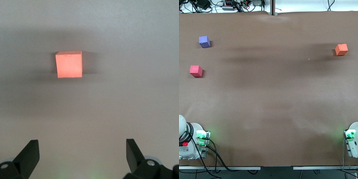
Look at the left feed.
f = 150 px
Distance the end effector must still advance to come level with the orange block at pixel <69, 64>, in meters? ~0.218 meters
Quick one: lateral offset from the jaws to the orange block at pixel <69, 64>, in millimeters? 45 millimeters to the left
